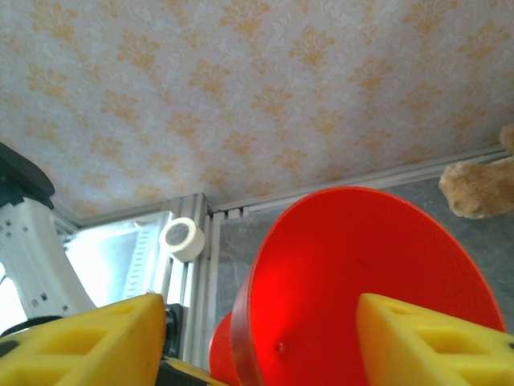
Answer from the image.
distance from camera to the brown plush toy: 35 centimetres
the brown plush toy lateral displacement: right: 24 centimetres
